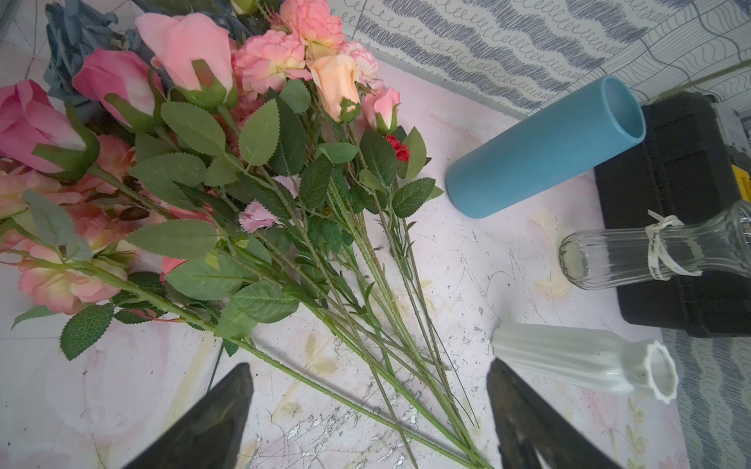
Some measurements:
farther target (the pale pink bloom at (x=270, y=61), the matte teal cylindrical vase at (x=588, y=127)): matte teal cylindrical vase
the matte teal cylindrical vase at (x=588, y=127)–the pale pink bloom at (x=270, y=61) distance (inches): 11.8
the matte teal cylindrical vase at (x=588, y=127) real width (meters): 0.081
